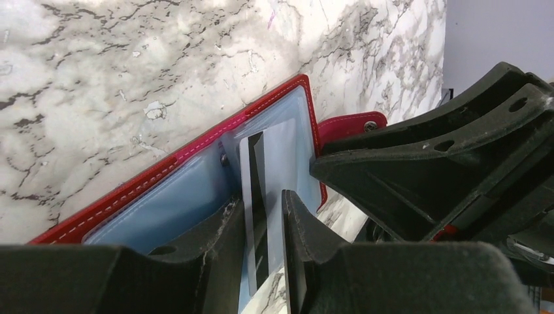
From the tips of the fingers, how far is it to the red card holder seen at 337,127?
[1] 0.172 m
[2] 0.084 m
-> 2
